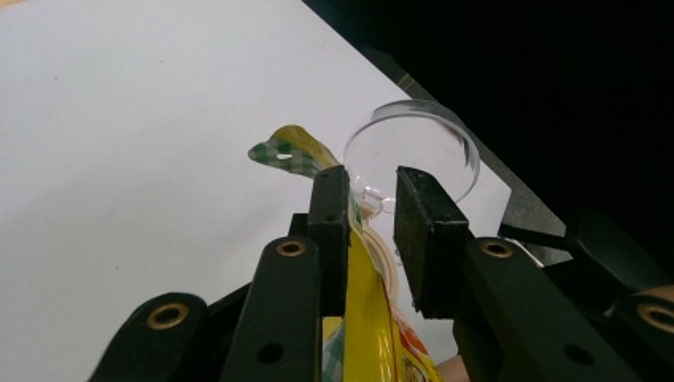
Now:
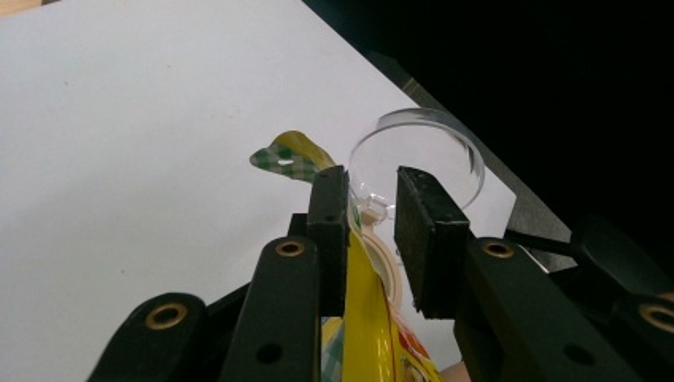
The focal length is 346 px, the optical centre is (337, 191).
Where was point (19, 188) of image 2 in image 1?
[10, 184]
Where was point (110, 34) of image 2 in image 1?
[101, 27]
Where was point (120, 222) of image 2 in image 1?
[113, 218]
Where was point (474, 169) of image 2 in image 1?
[469, 162]
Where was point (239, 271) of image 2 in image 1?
[235, 267]
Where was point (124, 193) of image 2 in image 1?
[118, 189]
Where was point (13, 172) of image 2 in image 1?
[3, 168]
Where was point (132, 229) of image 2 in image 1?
[126, 226]
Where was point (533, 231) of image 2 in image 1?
[527, 225]
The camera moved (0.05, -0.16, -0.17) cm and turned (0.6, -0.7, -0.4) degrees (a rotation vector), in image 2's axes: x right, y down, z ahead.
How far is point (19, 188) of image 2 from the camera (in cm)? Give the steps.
In image 1: (10, 184)
Lens distortion: small
With the camera's turn undone = (10, 184) rotated by (-0.6, 0.7, 0.4) degrees = (18, 185)
Parallax in y = 185 - 188 = -3 px, too small to triangulate
Estimated depth ≈ 24.0 cm
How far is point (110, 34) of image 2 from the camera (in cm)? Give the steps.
In image 1: (101, 27)
Lens distortion: small
With the camera's turn undone = (101, 27) rotated by (-0.6, 0.7, 0.4) degrees = (109, 31)
Parallax in y = 31 - 34 = -3 px, too small to triangulate
Estimated depth ≈ 31.9 cm
